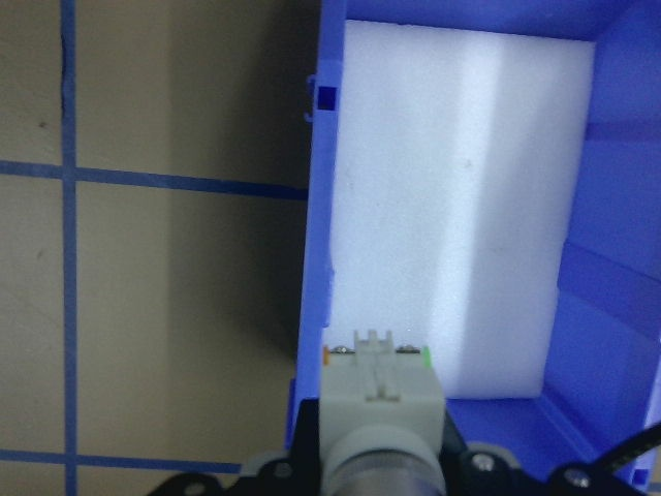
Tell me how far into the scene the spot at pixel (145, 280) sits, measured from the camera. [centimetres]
36.8 centimetres.

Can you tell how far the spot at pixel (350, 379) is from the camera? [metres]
0.140 metres.

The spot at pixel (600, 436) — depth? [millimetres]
327 millimetres.

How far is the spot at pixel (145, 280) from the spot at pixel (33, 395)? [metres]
0.136 metres.

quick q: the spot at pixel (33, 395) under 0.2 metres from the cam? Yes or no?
No.

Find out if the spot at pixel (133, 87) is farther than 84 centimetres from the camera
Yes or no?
No.

